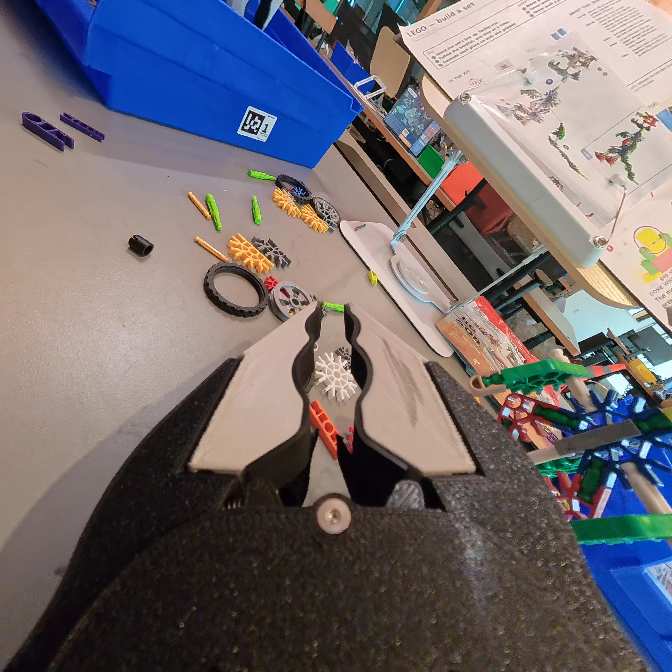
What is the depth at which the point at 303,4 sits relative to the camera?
609 mm

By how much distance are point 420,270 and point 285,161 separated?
0.838 feet

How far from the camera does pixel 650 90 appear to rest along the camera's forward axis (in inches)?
11.98

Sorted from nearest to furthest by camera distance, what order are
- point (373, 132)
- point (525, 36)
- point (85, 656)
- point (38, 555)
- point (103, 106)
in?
1. point (85, 656)
2. point (38, 555)
3. point (103, 106)
4. point (525, 36)
5. point (373, 132)

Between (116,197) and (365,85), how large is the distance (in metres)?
2.396

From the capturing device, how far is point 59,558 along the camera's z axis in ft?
0.301

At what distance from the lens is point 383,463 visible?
0.227ft

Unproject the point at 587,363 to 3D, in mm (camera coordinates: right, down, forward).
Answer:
(3911, 428, 4390)

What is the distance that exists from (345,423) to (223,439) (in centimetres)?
13.6

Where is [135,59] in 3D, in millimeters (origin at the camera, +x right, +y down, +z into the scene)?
(-145, -199, 203)

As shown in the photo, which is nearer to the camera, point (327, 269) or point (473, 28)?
point (327, 269)

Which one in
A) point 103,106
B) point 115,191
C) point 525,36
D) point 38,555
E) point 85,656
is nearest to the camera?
point 85,656

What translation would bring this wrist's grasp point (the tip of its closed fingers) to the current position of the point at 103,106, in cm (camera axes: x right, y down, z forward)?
(-18.4, -16.6, 7.0)

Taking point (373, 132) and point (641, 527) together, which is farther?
point (373, 132)

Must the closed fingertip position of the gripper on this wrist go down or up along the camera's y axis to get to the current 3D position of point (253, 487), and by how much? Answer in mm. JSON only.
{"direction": "down", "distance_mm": 46}

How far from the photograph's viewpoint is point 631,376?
341.3 cm

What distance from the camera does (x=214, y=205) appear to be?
0.229 metres

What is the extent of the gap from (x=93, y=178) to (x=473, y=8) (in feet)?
1.486

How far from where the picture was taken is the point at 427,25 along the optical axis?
32.7 centimetres

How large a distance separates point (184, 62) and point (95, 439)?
0.278 metres

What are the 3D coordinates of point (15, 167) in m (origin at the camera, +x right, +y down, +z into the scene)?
(-0.174, -0.091, 0.153)

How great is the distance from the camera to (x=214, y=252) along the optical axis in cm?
20.5

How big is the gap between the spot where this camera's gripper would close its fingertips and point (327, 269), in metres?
0.153

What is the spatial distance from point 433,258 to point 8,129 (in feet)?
1.828

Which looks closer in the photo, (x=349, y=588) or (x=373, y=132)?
(x=349, y=588)

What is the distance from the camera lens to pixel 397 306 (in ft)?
1.134

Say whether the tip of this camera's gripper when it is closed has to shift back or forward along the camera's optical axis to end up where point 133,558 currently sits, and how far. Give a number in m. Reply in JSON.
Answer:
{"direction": "back", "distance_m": 0.104}
